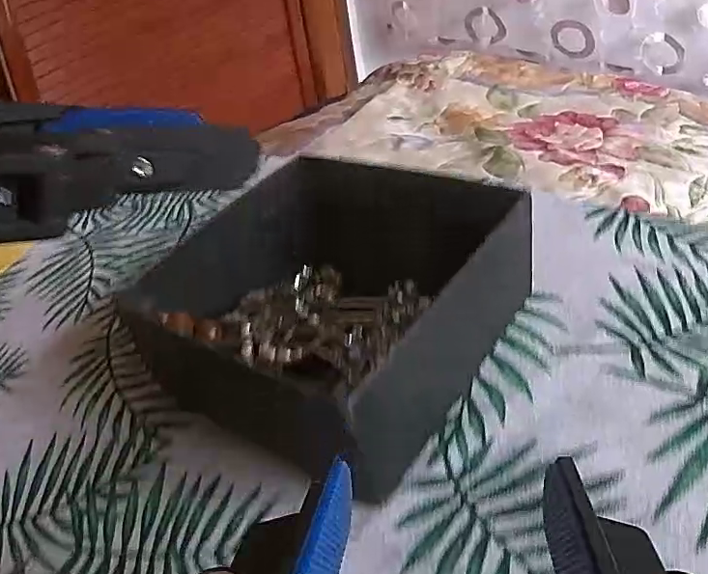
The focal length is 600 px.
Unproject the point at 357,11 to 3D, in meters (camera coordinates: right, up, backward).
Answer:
(-0.016, 1.120, -2.240)

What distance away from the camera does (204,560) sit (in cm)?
19.0

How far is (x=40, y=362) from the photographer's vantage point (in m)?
0.308

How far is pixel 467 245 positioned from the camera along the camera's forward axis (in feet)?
0.838

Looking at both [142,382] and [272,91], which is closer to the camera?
[142,382]

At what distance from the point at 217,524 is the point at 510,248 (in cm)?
15.3

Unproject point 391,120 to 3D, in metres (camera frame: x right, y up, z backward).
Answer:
(0.069, 0.333, -1.154)

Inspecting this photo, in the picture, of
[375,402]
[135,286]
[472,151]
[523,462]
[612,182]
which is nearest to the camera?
[375,402]

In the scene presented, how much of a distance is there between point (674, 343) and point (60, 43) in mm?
995

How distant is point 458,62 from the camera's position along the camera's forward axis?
54.25 inches

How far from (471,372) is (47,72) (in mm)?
924

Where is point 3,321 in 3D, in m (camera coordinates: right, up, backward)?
(-0.242, -0.019, -0.356)

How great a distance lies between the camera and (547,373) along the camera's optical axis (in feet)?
0.743

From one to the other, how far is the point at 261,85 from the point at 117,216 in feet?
3.057

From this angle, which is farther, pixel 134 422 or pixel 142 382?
pixel 142 382

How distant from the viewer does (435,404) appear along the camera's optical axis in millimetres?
206

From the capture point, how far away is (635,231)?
0.959 ft

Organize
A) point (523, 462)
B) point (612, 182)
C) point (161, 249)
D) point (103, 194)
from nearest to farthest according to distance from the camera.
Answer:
point (103, 194) < point (523, 462) < point (161, 249) < point (612, 182)

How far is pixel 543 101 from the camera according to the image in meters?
1.206

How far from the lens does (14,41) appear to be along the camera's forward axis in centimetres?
77.4

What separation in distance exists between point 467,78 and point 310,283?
119.6cm

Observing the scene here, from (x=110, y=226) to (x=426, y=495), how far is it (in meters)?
0.337

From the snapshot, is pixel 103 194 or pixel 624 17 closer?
pixel 103 194
